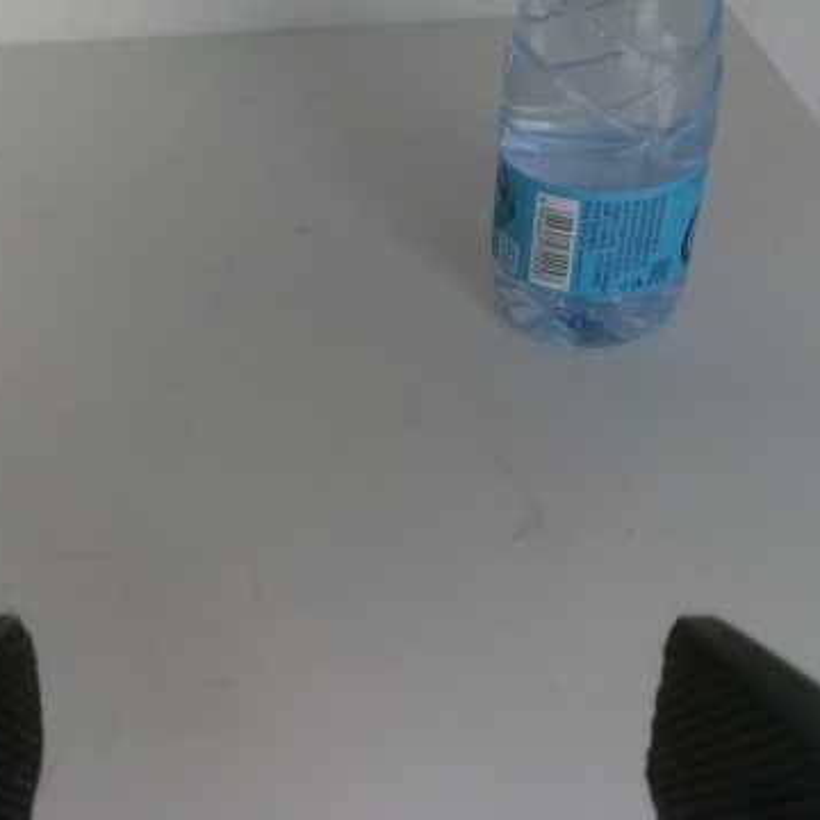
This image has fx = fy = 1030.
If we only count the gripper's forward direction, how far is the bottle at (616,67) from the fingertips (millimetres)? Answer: Something like 211 millimeters.
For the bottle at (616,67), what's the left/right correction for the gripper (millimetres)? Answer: About 85 millimeters right, I think.
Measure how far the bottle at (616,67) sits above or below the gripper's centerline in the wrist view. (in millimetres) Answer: Go 63 millimeters up.
